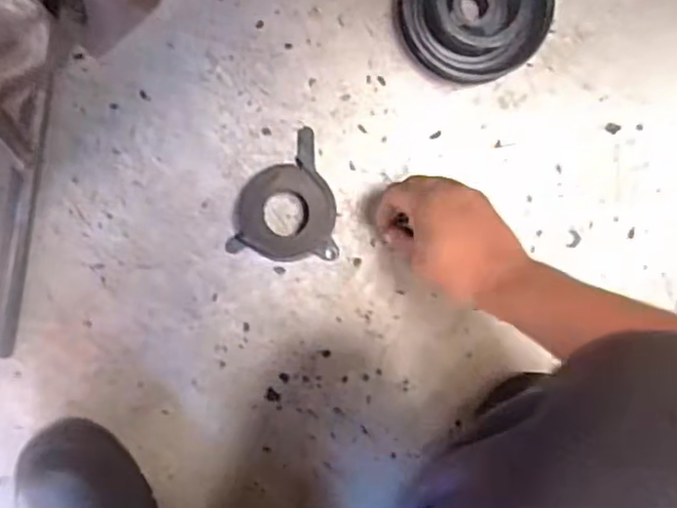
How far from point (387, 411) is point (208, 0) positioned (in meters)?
0.427

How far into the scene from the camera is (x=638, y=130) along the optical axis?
24.73 inches

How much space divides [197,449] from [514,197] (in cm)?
39.3

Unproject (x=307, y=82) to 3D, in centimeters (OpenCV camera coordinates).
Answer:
(-3.0, -16.2, 60.7)

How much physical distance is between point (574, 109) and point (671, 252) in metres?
0.170

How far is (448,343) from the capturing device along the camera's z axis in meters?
0.636

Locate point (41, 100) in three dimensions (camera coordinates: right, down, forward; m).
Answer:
(-0.268, -0.138, 0.575)

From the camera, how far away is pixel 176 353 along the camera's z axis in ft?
2.041

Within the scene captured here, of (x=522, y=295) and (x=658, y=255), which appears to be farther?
(x=658, y=255)

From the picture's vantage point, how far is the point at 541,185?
0.626 metres

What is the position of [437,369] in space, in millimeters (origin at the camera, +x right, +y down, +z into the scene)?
(97, 112, 638)

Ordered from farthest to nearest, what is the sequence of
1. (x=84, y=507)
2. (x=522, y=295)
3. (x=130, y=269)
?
(x=130, y=269)
(x=84, y=507)
(x=522, y=295)

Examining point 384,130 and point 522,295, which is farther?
point 384,130

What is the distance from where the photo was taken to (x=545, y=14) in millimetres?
572

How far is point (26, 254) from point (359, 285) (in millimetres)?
315

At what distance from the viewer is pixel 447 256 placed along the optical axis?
1.639 ft

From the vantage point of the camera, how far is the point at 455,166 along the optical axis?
24.58 inches

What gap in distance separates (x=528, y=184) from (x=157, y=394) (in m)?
0.411

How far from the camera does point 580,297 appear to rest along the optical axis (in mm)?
457

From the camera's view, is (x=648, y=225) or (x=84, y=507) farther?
(x=648, y=225)

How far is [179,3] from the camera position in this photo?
1.944 ft

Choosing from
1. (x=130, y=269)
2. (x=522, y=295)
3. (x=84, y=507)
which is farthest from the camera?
(x=130, y=269)

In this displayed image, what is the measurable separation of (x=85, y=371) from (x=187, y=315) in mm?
111
